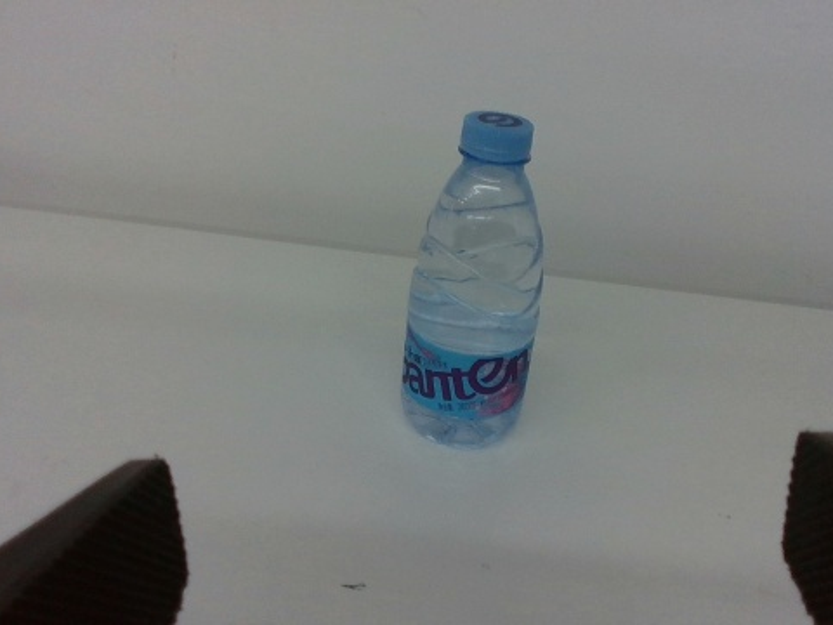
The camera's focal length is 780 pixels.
camera-to-bottle distance: 0.349 meters
